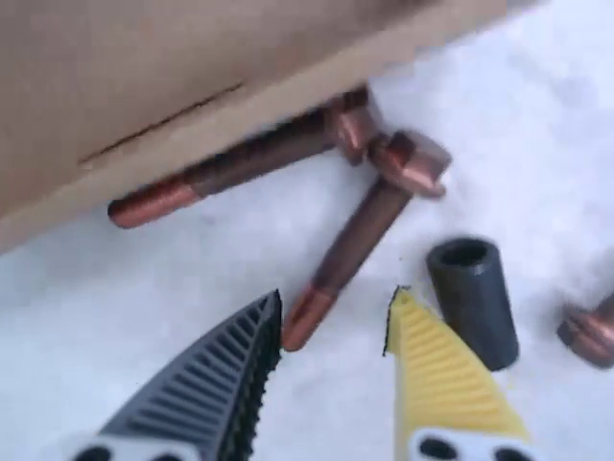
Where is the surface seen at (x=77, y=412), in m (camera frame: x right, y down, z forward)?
(-0.090, 0.071, 0.170)

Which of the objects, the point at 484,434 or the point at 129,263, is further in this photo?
the point at 129,263

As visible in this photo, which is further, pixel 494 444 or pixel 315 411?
pixel 315 411

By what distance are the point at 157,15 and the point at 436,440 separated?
11.0 centimetres

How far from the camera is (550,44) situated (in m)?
0.11

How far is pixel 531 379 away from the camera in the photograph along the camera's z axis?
0.15 m

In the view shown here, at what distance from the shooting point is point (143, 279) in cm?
14.2

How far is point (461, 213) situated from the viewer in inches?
4.98

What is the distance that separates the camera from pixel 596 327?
118 millimetres

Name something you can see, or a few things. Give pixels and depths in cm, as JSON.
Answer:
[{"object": "copper bolt", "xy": [360, 235], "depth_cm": 12.1}, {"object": "loose sleeve", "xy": [472, 301], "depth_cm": 12.2}]

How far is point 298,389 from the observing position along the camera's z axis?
0.16 metres

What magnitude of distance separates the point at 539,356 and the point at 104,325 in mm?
149

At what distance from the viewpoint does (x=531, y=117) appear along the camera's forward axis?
114 mm

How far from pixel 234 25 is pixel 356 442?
5.93 inches

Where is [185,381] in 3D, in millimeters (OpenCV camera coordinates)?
(-26, 32, 92)

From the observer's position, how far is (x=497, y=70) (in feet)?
0.36

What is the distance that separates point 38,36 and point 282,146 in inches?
2.60
